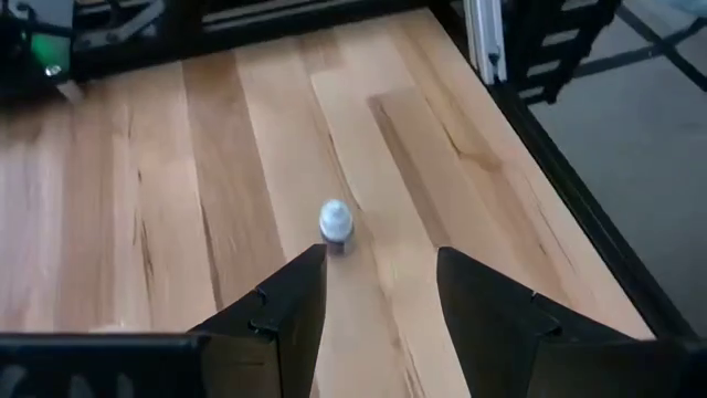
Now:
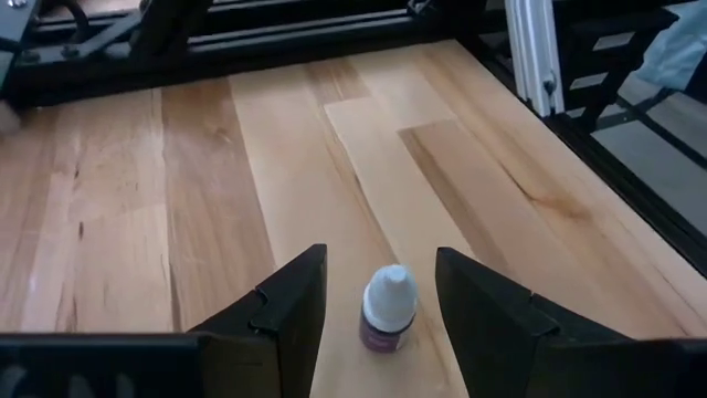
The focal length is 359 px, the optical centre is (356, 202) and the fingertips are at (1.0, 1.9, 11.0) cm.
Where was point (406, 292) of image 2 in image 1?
[343, 211]
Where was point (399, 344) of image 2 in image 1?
[346, 249]
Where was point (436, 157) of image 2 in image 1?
[394, 120]
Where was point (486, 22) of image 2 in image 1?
out of view
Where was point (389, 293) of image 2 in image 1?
[335, 214]
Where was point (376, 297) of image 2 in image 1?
[326, 218]
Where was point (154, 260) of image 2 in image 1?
[190, 197]
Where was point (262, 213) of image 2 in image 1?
[261, 166]
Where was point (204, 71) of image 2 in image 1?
[215, 45]
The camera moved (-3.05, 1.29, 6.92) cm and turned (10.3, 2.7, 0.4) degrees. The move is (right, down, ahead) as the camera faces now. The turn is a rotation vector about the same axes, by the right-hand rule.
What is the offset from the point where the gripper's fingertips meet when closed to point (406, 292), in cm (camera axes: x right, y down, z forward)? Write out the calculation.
In image 1: (343, 211)
Lens distortion: small
Corrected for the turn = (343, 211) rotated by (-10.3, -2.7, -0.4) degrees = (326, 277)
Disparity in x = 326 − 406 = -80 px
Pixels from centre = 326 − 356 = -30 px
Depth = (focal length × move right − pixels from centre × move ahead) ÷ disparity = (359 × (-3.05) − (-30) × 6.92) ÷ (-80) = (-1094.95 − (-207.6)) ÷ (-80) = -887.35 ÷ (-80) = 11.1 cm
Right of the camera = (x − centre x) × depth ÷ focal length = (406 − 356) × 11.1 ÷ 359 = 1.5 cm
Down from the camera = (y − centre y) × depth ÷ focal length = (292 − 202) × 11.1 ÷ 359 = 2.8 cm
Offset = (right, down, depth) − fingertips = (1.5, 2.8, 11.1) − (1.0, 1.9, 11.0) = (0.5, 0.9, 0.1) cm
Would the fingertips close on that exact spot? yes
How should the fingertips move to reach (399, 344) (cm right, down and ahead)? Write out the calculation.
In image 1: (346, 249)
Lens distortion: small
Corrected for the turn = (346, 249) rotated by (-10.3, -2.7, -0.4) degrees = (329, 317)
Disparity in x = 329 − 399 = -70 px
Pixels from centre = 329 − 356 = -27 px
Depth = (focal length × move right − pixels from centre × move ahead) ÷ disparity = (359 × (-3.05) − (-27) × 6.92) ÷ (-70) = (-1094.95 − (-186.84)) ÷ (-70) = -908.11 ÷ (-70) = 13.0 cm
Right of the camera = (x − centre x) × depth ÷ focal length = (399 − 356) × 13.0 ÷ 359 = 1.6 cm
Down from the camera = (y − centre y) × depth ÷ focal length = (344 − 202) × 13.0 ÷ 359 = 5.1 cm
Offset = (right, down, depth) − fingertips = (1.6, 5.1, 13.0) − (1.0, 1.9, 11.0) = (0.6, 3.2, 2.0) cm
Would the fingertips close on that exact spot? no
